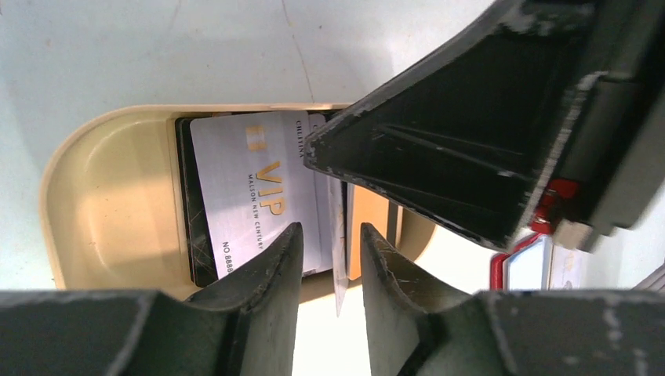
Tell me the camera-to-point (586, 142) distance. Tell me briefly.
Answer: Looks like 8.7 centimetres.
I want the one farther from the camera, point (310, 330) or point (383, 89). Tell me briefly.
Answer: I think point (310, 330).
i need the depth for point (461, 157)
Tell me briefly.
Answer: 10.3 centimetres from the camera.
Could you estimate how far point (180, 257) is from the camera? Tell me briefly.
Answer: Close to 17.4 centimetres.
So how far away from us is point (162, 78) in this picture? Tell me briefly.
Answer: The depth is 15.7 centimetres.
